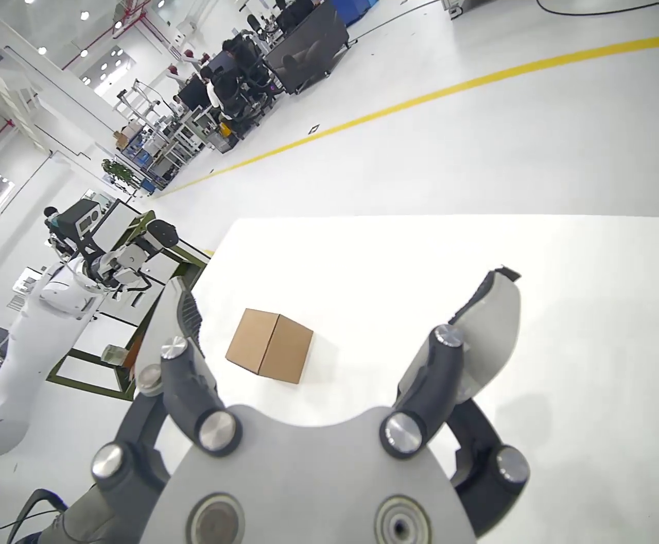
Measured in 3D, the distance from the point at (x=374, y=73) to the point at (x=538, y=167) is 2.02 m.
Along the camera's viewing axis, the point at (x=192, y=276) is 1.17 m out.
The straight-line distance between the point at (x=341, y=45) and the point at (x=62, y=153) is 5.26 m.
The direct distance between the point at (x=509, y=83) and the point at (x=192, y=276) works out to 2.00 m.
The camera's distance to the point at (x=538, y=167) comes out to 0.94 m.
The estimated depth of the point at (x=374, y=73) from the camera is 2.33 m.
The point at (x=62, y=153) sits 4.20 m from the camera.
